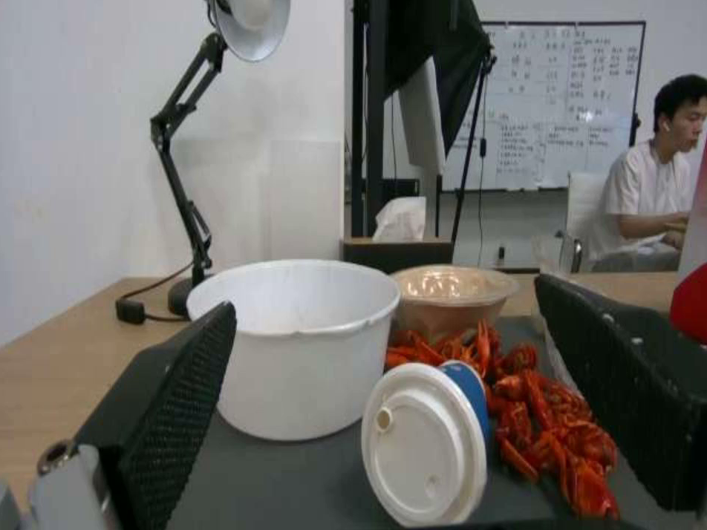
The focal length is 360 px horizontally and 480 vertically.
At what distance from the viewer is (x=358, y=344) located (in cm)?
32.4

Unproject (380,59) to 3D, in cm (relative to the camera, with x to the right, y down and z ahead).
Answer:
(6.4, -37.5, 88.6)

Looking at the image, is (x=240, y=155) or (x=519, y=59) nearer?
(x=240, y=155)

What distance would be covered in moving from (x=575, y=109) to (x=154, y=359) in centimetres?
305.2

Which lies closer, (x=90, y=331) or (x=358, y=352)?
(x=358, y=352)

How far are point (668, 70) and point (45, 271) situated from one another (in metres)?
3.557

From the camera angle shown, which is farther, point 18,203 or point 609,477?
point 18,203

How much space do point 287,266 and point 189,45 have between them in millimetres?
467

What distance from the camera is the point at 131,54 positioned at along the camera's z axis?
0.715m

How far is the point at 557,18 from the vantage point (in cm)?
245.7

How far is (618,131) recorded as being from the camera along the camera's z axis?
2.597 meters

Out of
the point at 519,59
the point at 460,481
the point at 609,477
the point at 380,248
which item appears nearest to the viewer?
the point at 460,481

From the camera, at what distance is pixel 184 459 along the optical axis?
0.271ft

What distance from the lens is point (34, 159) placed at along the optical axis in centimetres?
72.2

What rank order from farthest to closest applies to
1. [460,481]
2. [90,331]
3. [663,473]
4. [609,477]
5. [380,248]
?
1. [380,248]
2. [90,331]
3. [609,477]
4. [460,481]
5. [663,473]

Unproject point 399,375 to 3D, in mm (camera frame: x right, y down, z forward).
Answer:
(32, 57, 252)

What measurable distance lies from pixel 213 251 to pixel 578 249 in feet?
6.131

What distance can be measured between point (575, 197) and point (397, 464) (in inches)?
89.39

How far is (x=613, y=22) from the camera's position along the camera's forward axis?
2.478 metres

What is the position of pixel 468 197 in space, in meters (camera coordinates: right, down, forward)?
(0.885, -0.388, 2.816)

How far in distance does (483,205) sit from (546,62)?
83.6 centimetres

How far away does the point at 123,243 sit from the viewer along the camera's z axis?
0.773 m

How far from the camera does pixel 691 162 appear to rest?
179.6 cm
